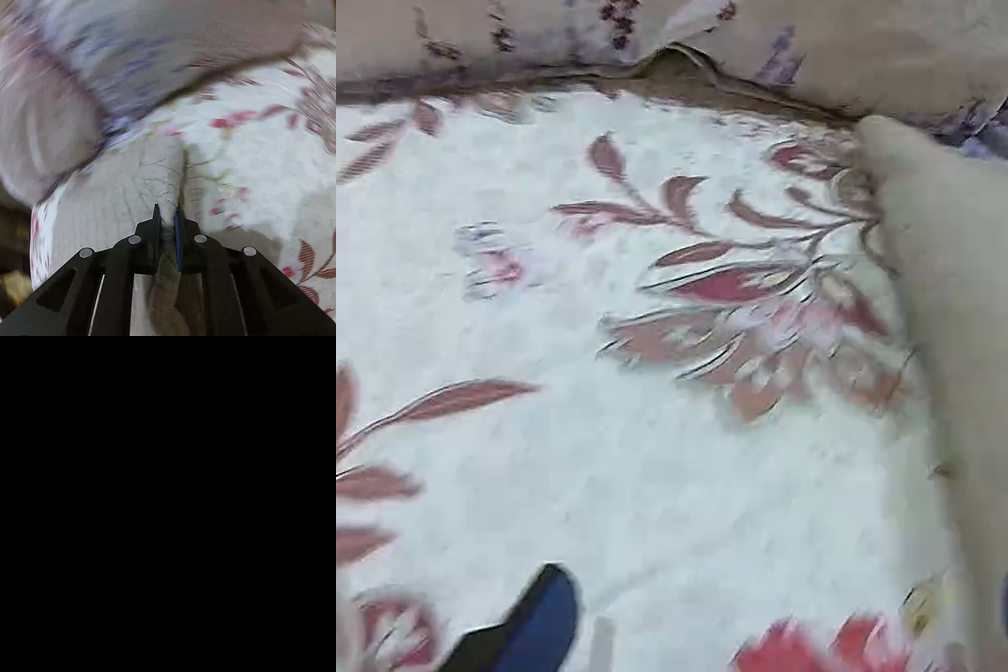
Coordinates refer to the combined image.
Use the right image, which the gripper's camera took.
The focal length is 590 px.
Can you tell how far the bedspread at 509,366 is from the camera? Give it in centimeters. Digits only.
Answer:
20.0
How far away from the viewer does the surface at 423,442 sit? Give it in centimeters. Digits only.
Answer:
17.8
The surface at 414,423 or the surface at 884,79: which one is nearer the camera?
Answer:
surface at 414,423
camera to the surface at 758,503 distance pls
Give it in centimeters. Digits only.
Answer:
17.5
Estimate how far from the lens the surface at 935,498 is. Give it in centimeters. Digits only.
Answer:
18.1
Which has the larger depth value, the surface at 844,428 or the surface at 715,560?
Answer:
surface at 844,428
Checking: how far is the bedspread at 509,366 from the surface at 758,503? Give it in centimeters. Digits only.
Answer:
9.6
